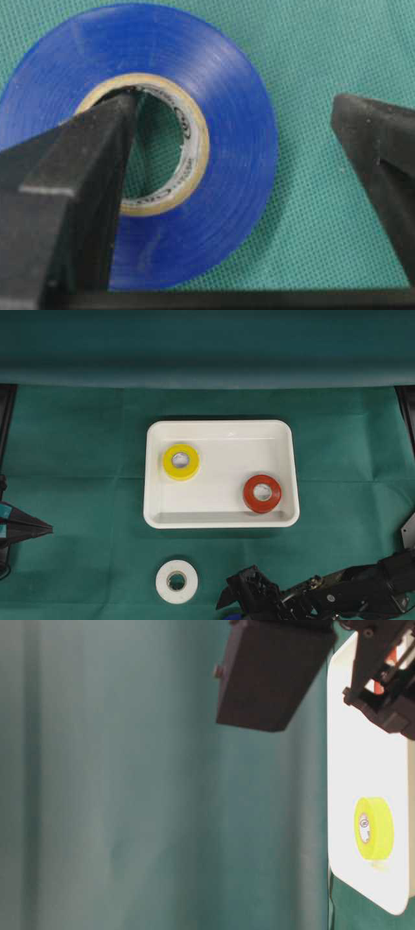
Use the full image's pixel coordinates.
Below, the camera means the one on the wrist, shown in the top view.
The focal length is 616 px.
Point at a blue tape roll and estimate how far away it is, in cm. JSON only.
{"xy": [205, 216], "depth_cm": 15.8}
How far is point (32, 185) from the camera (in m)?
0.091
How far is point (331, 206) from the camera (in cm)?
18.4
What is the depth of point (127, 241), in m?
0.154
